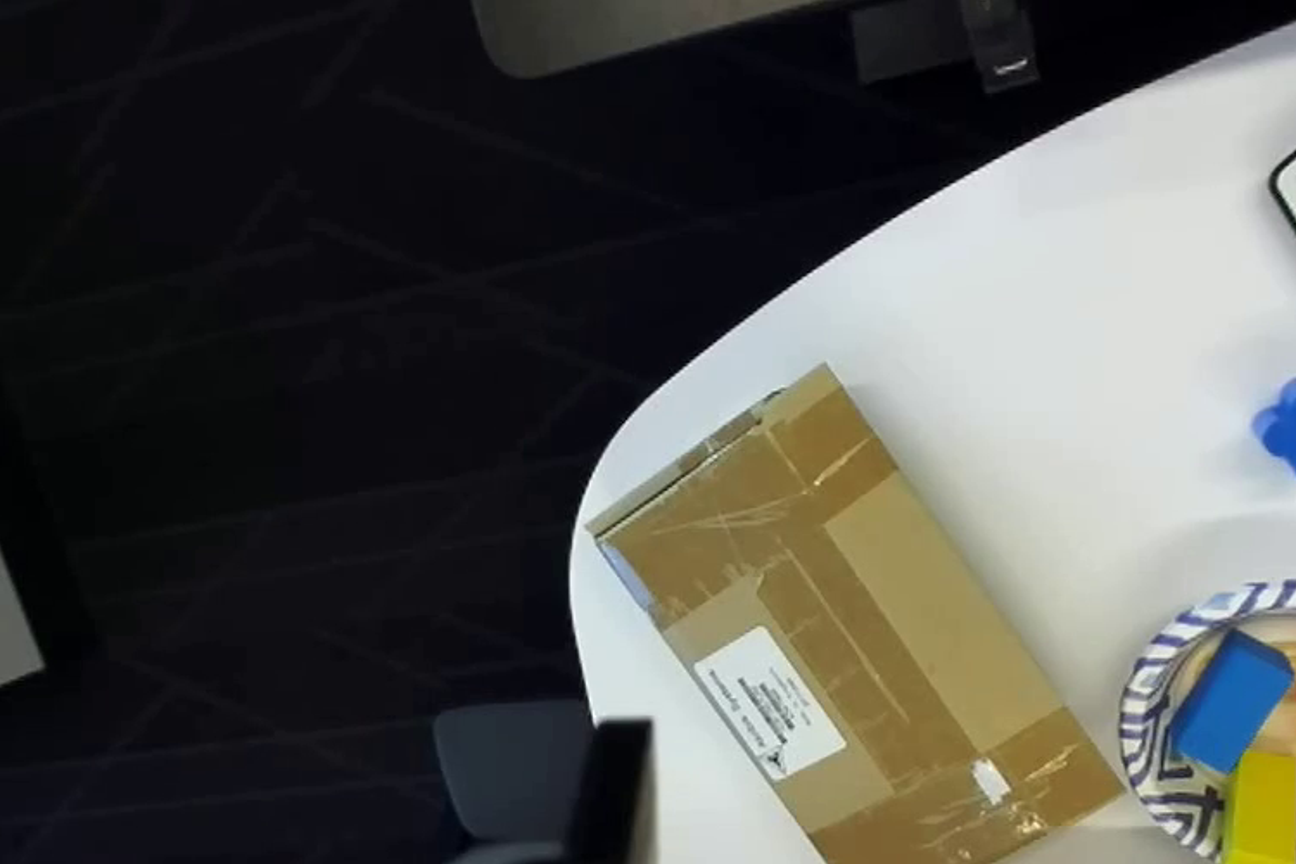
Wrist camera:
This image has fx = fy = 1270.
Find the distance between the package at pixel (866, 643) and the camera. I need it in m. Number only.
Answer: 0.623
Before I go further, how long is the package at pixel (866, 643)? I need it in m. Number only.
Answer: 0.257
